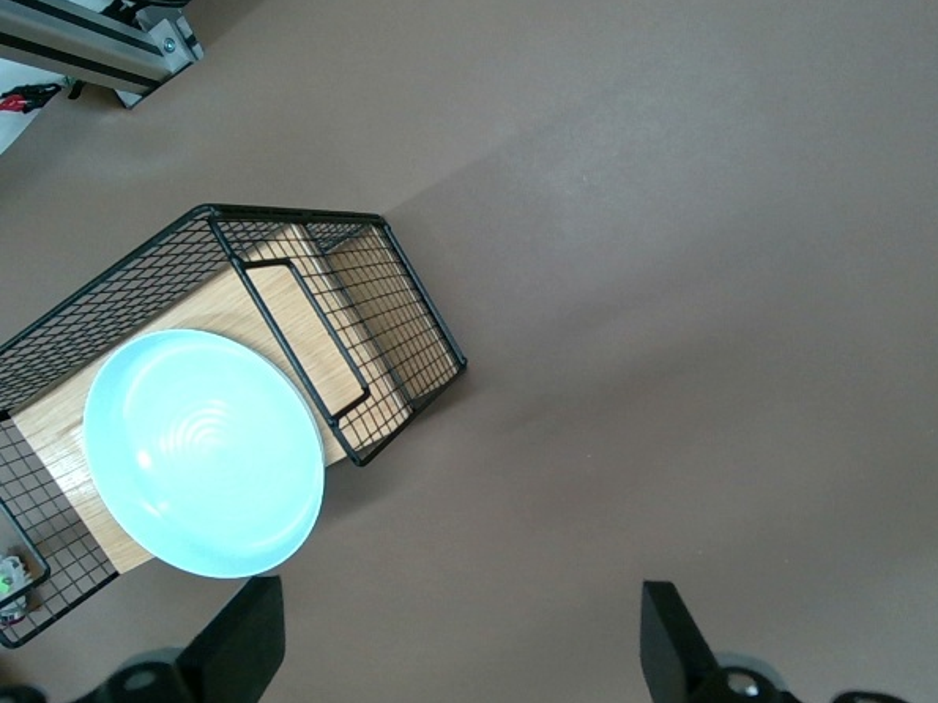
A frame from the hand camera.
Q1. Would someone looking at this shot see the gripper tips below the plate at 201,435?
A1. yes

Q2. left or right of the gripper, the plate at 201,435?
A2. left

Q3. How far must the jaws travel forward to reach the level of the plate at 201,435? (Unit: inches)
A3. 10.7

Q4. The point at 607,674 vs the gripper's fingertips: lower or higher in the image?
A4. lower

